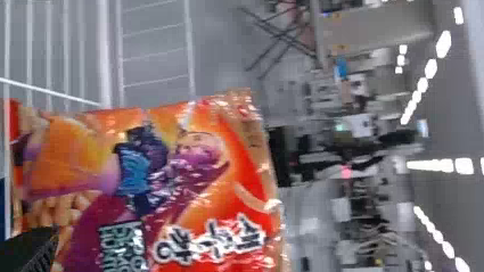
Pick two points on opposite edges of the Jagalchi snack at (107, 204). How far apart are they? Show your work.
Physical size ≈ 20.5 cm
Edges: (17, 219), (273, 179)
Size in the image = √((273 - 17)² + (219 - 179)²) = 259 px
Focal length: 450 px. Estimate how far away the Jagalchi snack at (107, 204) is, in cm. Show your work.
Depth = focal length × physical size / size in the image = 450 × 20.5 / 259 = 35.6 cm
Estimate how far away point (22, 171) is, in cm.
33.2
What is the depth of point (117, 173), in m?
0.33
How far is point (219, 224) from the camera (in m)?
0.35
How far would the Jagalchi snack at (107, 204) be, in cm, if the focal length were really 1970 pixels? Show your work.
Depth = focal length × physical size / size in the image = 1970 × 20.5 / 259 = 155.9 cm
